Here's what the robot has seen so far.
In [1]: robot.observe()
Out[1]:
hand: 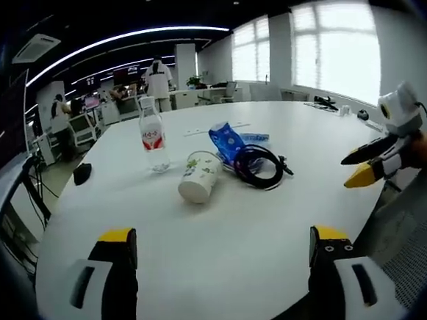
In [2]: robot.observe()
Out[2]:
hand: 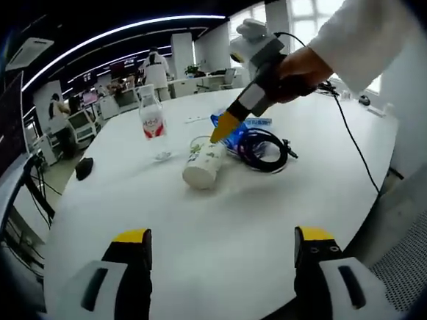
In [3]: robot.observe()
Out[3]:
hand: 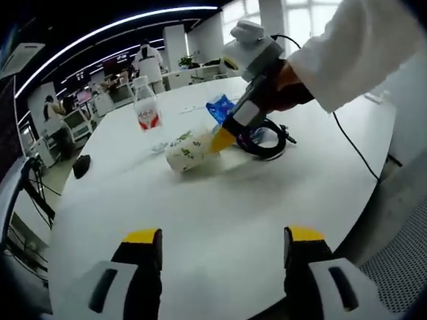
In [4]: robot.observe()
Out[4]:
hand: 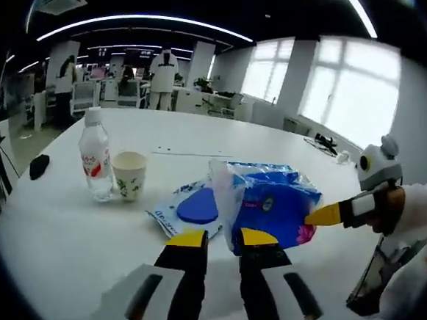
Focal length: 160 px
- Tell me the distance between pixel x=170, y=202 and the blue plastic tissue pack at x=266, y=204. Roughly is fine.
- 21 cm.
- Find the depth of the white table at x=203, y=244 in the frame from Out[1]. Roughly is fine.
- 19 cm.
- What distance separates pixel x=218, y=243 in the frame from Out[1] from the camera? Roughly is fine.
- 19 cm.
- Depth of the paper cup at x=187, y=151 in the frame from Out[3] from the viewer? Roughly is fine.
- 24 cm.
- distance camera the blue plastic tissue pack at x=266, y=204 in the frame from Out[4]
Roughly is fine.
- 15 cm.
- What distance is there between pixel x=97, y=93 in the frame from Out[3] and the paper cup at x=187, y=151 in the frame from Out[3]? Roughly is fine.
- 580 cm.
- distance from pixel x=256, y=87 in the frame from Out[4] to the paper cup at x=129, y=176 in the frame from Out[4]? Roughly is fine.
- 432 cm.
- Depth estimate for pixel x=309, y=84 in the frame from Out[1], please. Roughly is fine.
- 213 cm.
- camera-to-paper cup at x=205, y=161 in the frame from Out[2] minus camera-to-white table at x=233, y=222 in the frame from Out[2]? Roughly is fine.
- 4 cm.
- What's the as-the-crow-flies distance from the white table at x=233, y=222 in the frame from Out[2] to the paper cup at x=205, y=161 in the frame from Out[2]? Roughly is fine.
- 10 cm.
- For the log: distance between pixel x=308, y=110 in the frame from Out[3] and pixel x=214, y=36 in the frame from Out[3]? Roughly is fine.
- 524 cm.
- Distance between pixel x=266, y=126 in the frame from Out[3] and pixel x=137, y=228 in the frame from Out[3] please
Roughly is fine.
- 32 cm.
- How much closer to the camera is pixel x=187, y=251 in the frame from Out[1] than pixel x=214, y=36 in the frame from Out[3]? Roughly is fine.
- 374 cm.
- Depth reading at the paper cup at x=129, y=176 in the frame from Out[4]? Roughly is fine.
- 24 cm.
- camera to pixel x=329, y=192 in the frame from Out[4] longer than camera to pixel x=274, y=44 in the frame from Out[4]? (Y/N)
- N.
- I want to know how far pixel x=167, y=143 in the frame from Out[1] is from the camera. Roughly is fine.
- 52 cm.
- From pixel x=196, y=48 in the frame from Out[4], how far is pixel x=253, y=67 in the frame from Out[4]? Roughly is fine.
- 239 cm.
